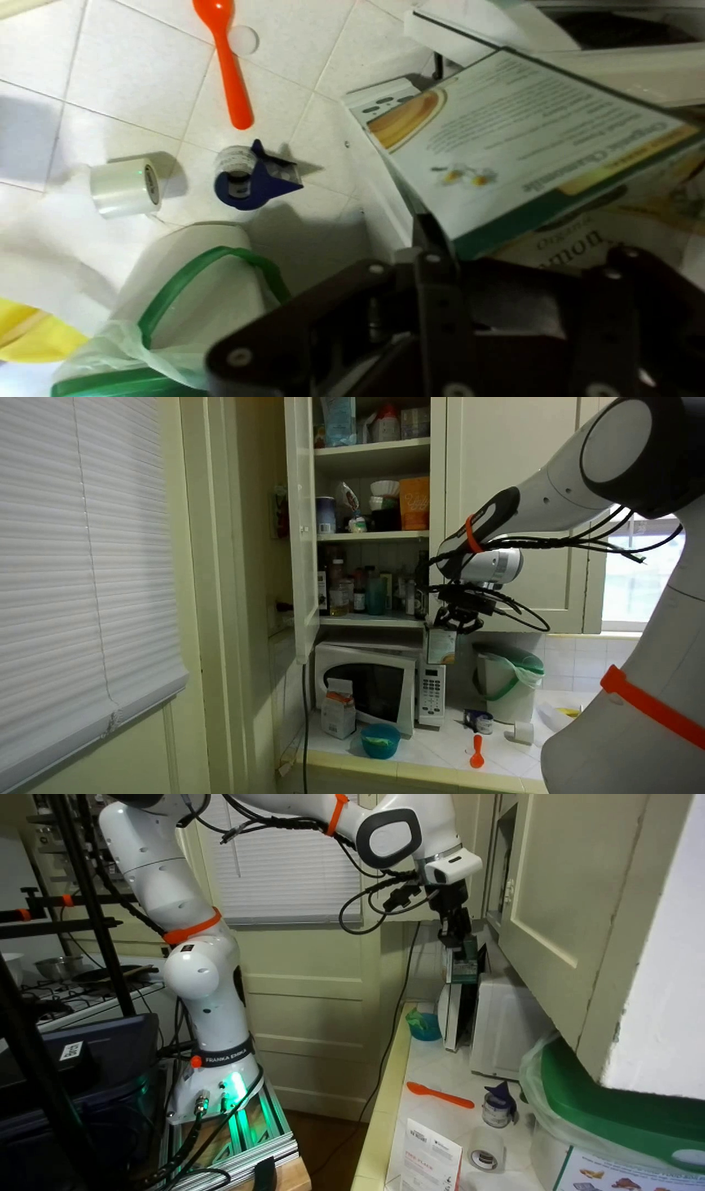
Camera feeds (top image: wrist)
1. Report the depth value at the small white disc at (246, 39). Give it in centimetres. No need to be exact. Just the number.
40
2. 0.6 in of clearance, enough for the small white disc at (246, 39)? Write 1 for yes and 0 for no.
0
